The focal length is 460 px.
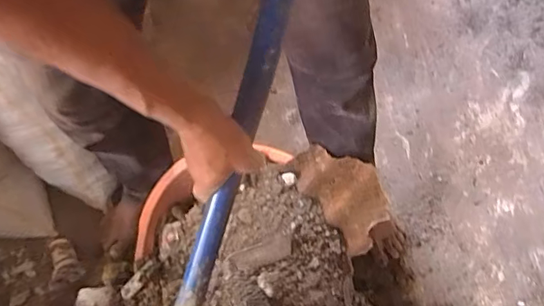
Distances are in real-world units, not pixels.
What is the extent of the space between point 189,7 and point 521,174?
1041 mm

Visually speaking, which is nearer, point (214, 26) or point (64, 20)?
point (64, 20)

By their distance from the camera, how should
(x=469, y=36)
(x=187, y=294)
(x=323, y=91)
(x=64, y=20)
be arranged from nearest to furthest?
(x=64, y=20)
(x=187, y=294)
(x=323, y=91)
(x=469, y=36)

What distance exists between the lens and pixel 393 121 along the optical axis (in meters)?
1.13

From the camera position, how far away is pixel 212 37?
54.71 inches

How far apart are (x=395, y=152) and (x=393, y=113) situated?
0.12m

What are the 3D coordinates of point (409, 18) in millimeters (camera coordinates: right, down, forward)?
(387, -375, 1267)

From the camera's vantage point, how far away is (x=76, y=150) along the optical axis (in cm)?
99.0

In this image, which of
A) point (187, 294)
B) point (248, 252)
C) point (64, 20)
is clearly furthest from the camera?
point (248, 252)

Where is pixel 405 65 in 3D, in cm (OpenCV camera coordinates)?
(35.7, -23.4, 120.1)

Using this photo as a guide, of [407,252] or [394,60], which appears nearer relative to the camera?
[407,252]

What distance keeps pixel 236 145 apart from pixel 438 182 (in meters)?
0.68

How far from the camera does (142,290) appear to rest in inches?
35.52

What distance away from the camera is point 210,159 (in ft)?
1.59

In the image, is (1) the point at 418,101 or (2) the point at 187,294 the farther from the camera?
(1) the point at 418,101

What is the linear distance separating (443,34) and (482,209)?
1.696ft

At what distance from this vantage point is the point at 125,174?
3.180 ft

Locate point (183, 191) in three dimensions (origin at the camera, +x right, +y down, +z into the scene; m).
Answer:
(-0.186, 0.083, 0.994)

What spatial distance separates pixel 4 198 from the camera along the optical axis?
1.01 meters

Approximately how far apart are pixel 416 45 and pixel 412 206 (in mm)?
473

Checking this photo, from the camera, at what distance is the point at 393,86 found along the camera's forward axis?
117.2 cm

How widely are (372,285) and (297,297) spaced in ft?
0.68

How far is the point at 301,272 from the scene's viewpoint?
0.84 meters
